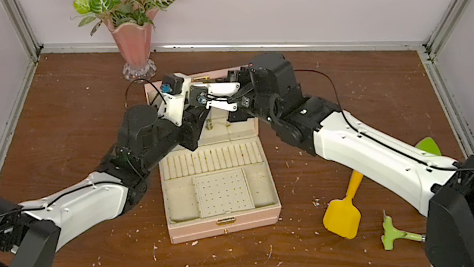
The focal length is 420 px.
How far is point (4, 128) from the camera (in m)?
1.12
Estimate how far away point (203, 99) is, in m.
0.71
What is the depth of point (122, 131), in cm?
64.9
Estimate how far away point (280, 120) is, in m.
0.65
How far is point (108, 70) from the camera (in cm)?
119.0
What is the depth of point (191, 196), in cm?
87.8
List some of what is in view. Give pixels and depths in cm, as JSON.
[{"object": "potted plant pink vase", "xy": [129, 15], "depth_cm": 103.4}]
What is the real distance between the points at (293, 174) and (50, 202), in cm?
60.1
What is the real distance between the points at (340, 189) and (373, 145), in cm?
43.5
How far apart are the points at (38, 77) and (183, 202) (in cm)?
58.6
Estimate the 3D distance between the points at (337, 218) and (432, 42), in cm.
66.2
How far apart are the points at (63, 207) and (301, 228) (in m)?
0.55
